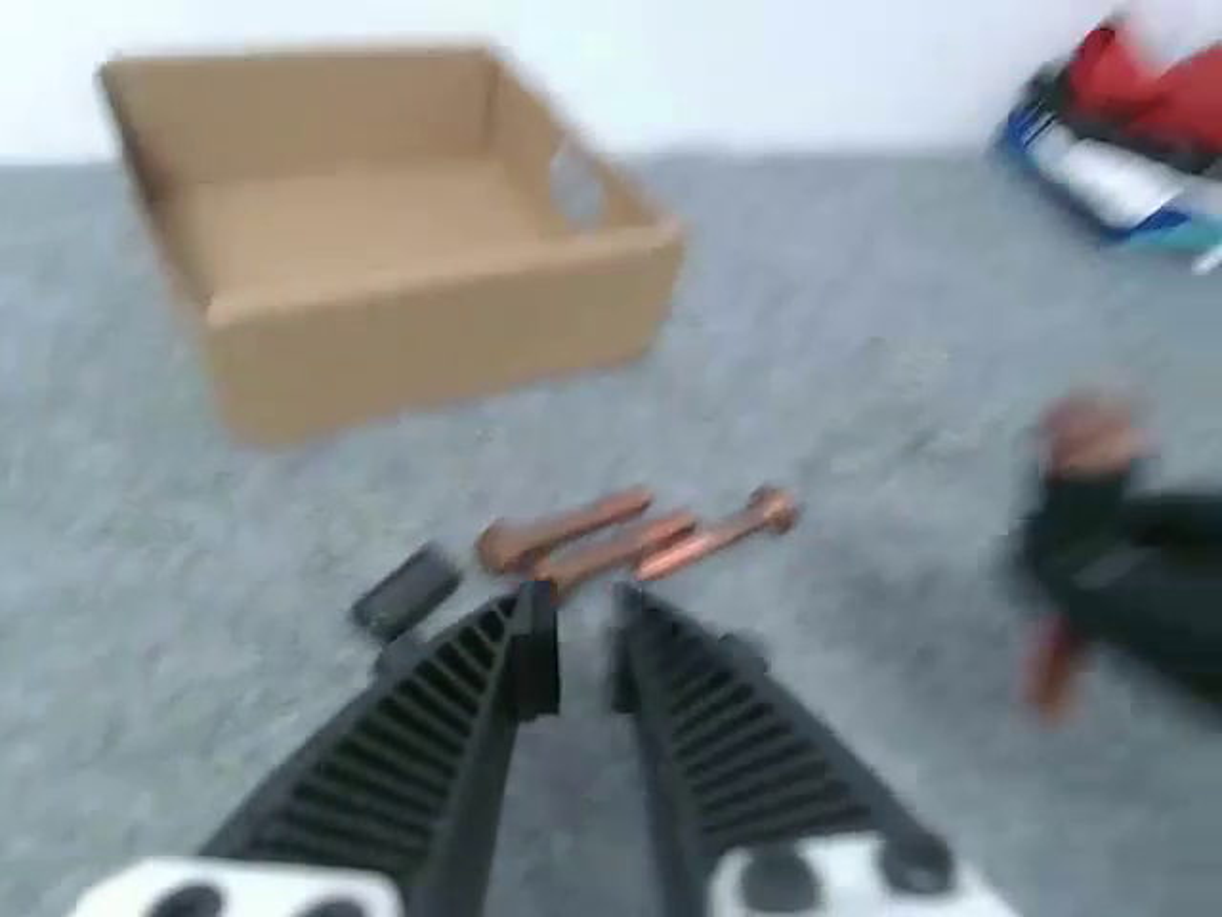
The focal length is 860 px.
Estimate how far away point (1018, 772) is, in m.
0.291
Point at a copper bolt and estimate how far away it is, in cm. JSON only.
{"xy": [774, 511], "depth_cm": 33.3}
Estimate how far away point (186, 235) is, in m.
0.396
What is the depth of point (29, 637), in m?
0.257
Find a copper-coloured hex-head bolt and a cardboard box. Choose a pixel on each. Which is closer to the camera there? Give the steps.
Copper-coloured hex-head bolt: pixel (510, 545), depth ≈ 29.4 cm
Cardboard box: pixel (375, 247), depth ≈ 42.0 cm
Comparison: 29.4 < 42.0
Closer to the camera: copper-coloured hex-head bolt
